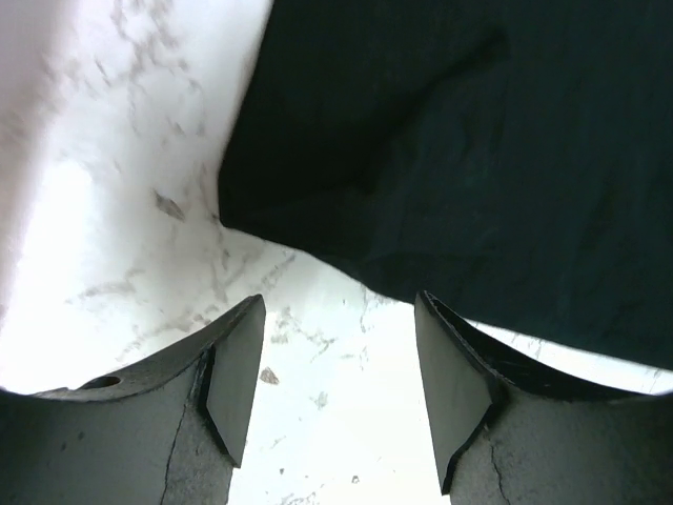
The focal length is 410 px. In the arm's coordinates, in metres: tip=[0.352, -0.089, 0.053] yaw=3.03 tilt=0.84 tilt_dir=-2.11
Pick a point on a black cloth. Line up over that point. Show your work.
Black cloth: at (470, 152)
Where the gripper would land: (300, 284)
Gap right in the picture: about 0.091 m
Gap up in the picture: about 0.061 m
Picture right, in the arm's axes = (cos(yaw), sin(yaw)) = (cos(3.03), sin(3.03)) = (-0.994, 0.111)
Picture up, in the arm's axes = (-sin(yaw), cos(yaw)) = (-0.111, -0.994)
Move = gap right * picture right + gap up * picture up = 0.091 * (-0.994, 0.111) + 0.061 * (-0.111, -0.994) = (-0.097, -0.051) m
Goal = tip + move = (0.352, -0.089) + (-0.097, -0.051) = (0.255, -0.140) m
Distance to move = sqrt((-0.097)^2 + (-0.051)^2) = 0.110 m
Lined up to begin with (within 0.02 m)? 0.110 >= 0.02, so no
